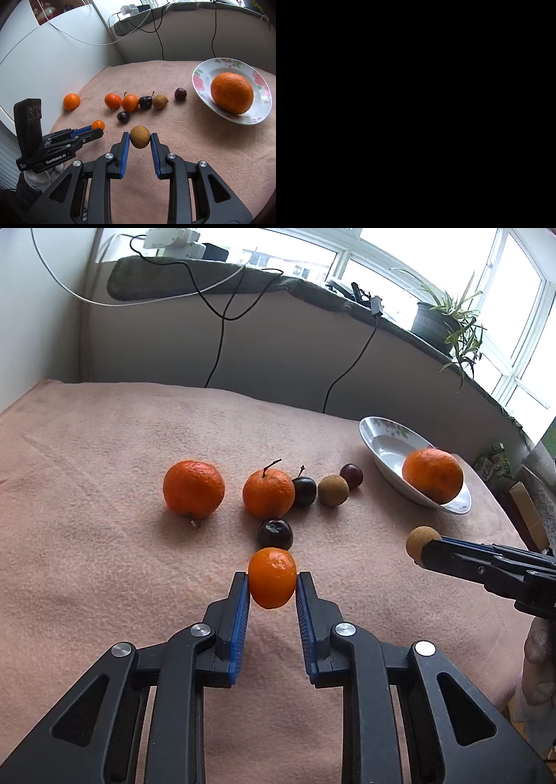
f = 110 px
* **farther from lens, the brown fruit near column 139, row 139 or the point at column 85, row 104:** the point at column 85, row 104
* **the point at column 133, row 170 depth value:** 139 mm
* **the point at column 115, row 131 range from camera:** 204 mm
